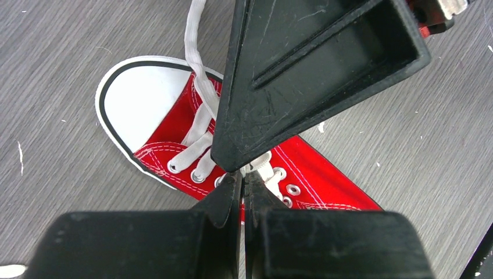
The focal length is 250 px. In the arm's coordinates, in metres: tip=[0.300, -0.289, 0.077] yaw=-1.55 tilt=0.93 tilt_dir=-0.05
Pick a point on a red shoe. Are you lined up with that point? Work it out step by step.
Red shoe: at (149, 107)
Where the gripper would land, going straight down: (235, 165)
Offset right in the image ≈ -0.057 m
Offset up in the image ≈ 0.039 m
Image right, in the arm's axes = (cos(yaw), sin(yaw)) = (cos(-1.55), sin(-1.55)) = (0.021, -1.000)
Image up, in the arm's axes = (-sin(yaw), cos(yaw)) = (1.000, 0.021)
Move = offset right × image right + offset up × image up = -0.057 × (0.021, -1.000) + 0.039 × (1.000, 0.021) = (0.038, 0.058) m
New position = tip + move = (0.300, -0.289) + (0.038, 0.058) = (0.338, -0.231) m
Distance to move = √(0.038² + 0.058²) = 0.069 m
Lined up (within 0.02 m)? 0.069 ≥ 0.02, so no
